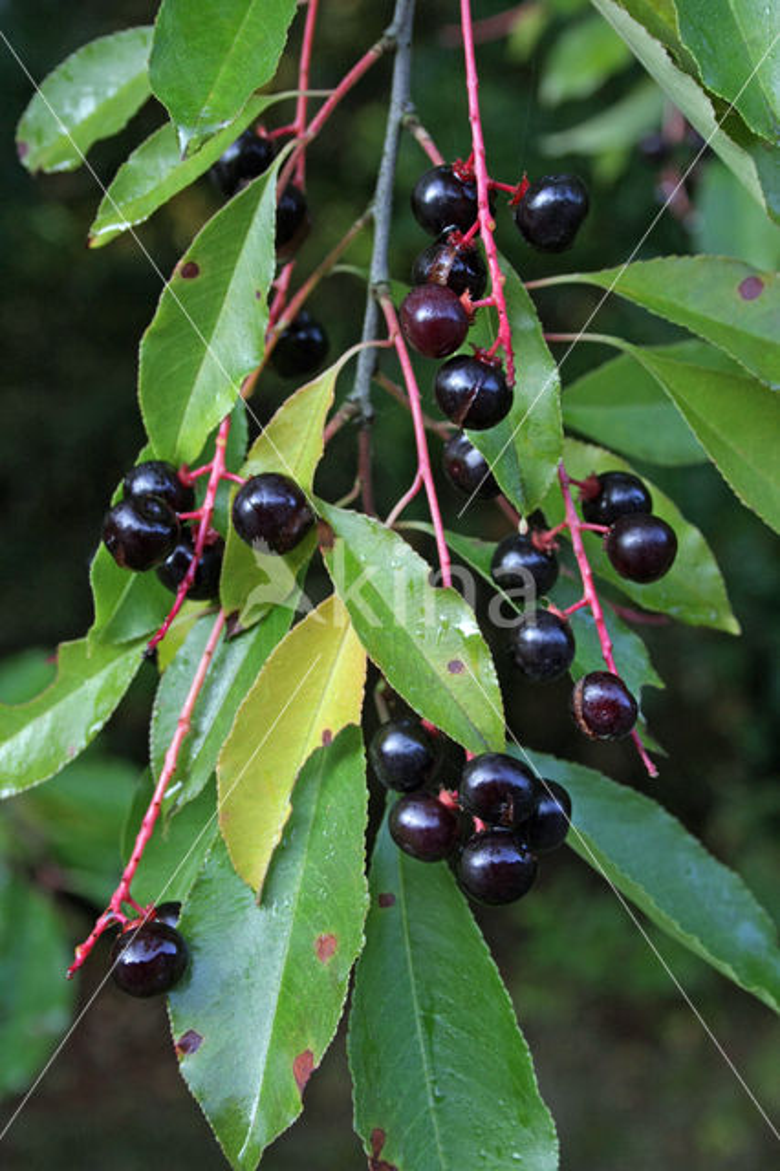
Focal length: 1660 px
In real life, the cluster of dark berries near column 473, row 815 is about 2.3 centimetres long.
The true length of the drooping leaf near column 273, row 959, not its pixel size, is 5.3 centimetres.
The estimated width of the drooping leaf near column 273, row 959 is 2.1 centimetres.
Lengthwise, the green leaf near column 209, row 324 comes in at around 4.1 centimetres.
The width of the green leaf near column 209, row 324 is 1.4 centimetres.
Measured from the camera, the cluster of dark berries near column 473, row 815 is 18.9 centimetres away.
